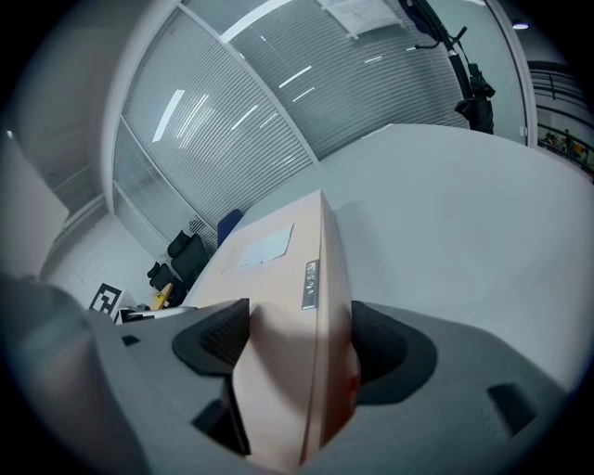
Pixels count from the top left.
1. Is the camera closer to the surface at (189, 178) than to the narrow printed sticker at (310, 283)? Reply YES or NO.
NO
2. Distance, the surface at (187, 141) to the narrow printed sticker at (310, 283)?
~1191 millimetres
3. How far is the surface at (395, 213) from where the picture was taken?
It's roughly 162 millimetres from the lens.
4. Report the point-to-point distance between the surface at (395, 213) and the surface at (401, 238).
Looks like 45 millimetres.
5. What's the depth to the surface at (401, 238)?
134 millimetres from the camera.
6. quick q: the surface at (274, 321) under 200 millimetres from the cam? Reply YES or NO.
YES
7. depth of the surface at (372, 281)
The camera is 123 millimetres from the surface at (372, 281).
8. Is the surface at (187, 141) farther from the camera than the surface at (235, 322)? Reply YES or NO.
YES
